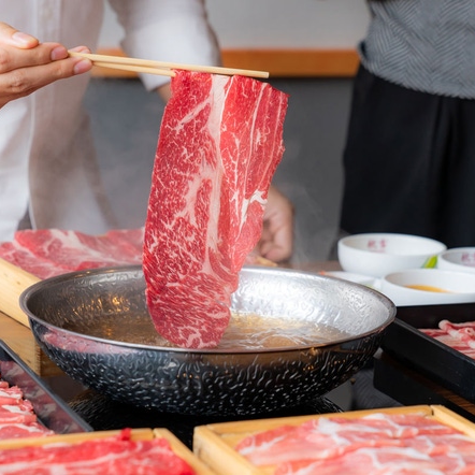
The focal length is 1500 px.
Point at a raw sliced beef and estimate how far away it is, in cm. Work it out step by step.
Position in the image: (207, 200)
Opposite edges: (180, 344), (231, 77)
Size in the image = √((231 - 180)² + (344 - 77)²) = 272 px
Physical size ≈ 21.0 cm
Depth = focal length × physical size / size in the image = 1500 × 21.0 / 272 = 115.8 cm
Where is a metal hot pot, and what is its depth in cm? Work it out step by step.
Position in the image: (219, 375)
Opposite edges: (36, 336), (377, 343)
Size in the image = √((377 - 36)² + (343 - 336)²) = 341 px
Physical size ≈ 24.2 cm
Depth = focal length × physical size / size in the image = 1500 × 24.2 / 341 = 106.5 cm
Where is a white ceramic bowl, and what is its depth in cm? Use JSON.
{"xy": [437, 287], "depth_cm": 140.1}
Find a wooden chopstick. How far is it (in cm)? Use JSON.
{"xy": [118, 61], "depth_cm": 112.6}
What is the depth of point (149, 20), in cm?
168.7
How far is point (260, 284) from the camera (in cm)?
124.6
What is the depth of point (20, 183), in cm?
160.4
